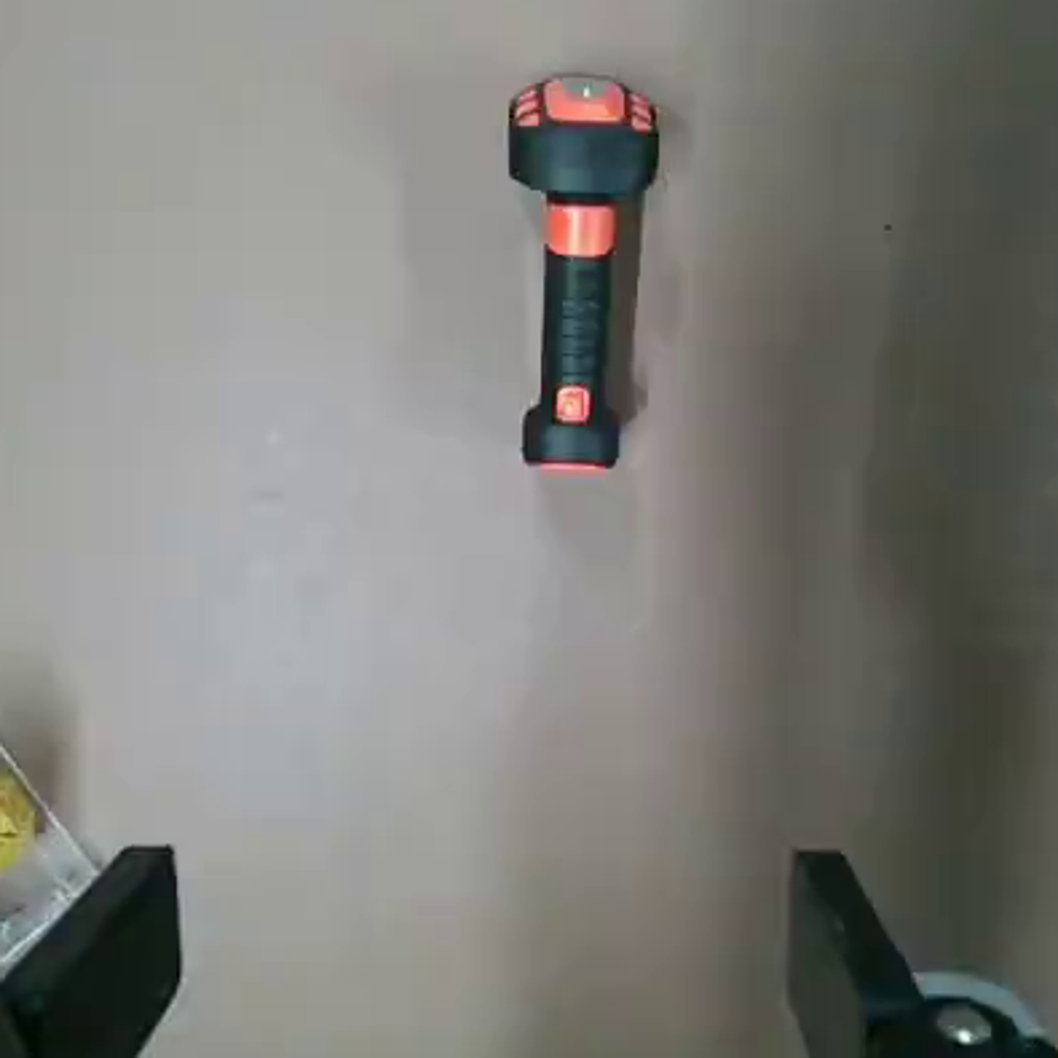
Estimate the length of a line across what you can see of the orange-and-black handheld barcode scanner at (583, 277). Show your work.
True size: about 18.5 cm
Opposite edges: (583, 76), (583, 470)
Size in pixels = 470 - 76 = 394 px
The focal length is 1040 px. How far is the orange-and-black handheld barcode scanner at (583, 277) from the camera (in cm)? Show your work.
Distance from the camera = focal length * true size / size in pixels = 1040 * 18.5 / 394 = 48.8 cm
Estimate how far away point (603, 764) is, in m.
0.606
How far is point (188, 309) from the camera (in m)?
0.556
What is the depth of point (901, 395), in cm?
56.2
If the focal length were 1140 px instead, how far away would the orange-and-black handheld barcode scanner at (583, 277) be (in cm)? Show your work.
Distance from the camera = focal length * true size / size in pixels = 1140 * 18.5 / 394 = 53.5 cm
